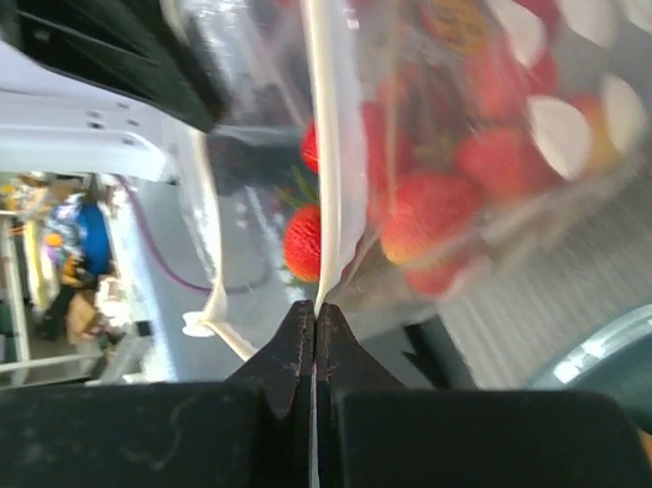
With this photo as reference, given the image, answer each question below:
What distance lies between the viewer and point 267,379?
0.277 ft

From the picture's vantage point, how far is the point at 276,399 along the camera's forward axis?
0.240 feet

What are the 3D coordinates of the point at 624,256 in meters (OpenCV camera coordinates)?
(0.188, 0.008, 0.303)

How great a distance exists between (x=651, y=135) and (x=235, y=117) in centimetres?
25.0

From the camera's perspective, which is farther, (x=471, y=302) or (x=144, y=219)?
(x=144, y=219)

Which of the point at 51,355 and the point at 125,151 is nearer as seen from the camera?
the point at 125,151

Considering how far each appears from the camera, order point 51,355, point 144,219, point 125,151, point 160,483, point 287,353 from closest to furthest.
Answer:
point 160,483 → point 287,353 → point 125,151 → point 144,219 → point 51,355

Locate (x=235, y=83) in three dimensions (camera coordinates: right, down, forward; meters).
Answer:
(-0.037, -0.065, 0.198)

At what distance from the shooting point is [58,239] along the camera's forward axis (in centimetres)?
343.6

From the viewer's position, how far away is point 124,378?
930 millimetres

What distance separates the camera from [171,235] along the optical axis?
2.602 ft

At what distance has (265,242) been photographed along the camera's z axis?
0.221 meters

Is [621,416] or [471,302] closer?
[621,416]

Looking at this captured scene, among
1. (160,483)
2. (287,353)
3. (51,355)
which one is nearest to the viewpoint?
(160,483)

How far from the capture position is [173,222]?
78.8 cm

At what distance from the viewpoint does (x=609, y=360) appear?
0.240 meters

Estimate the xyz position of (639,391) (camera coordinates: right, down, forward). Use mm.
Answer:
(191, 90, 290)

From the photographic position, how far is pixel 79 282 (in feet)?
11.388

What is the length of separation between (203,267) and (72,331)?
12.185 feet

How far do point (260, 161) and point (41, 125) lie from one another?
0.257m

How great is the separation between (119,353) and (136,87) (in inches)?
32.39

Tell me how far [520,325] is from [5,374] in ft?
14.303

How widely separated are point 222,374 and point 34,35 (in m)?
0.563
